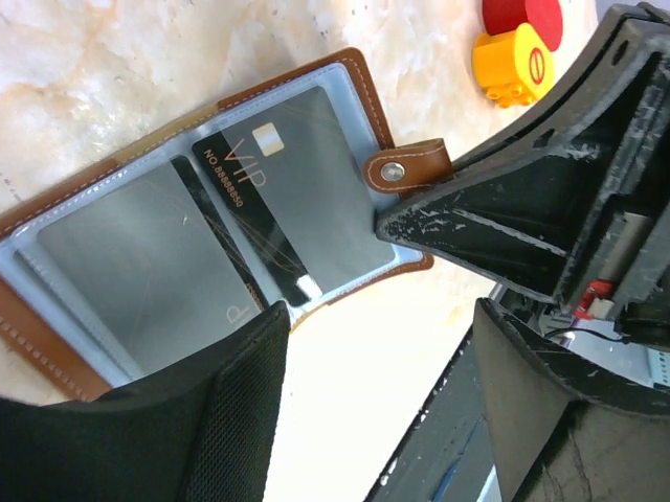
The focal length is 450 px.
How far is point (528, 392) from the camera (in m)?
0.09
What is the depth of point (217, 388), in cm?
8.4
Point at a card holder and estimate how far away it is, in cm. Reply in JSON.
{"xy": [51, 276], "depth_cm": 13.8}
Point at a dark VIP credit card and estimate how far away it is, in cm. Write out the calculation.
Pixel: (237, 177)
Edge pixels: (215, 134), (306, 281)
Size in pixels = √((306 - 215)² + (281 - 134)²) = 173 px
Physical size ≈ 7.1 cm
Depth = focal length · physical size / size in pixels = 450 · 7.1 / 173 = 18.5 cm
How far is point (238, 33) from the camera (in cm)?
18.2
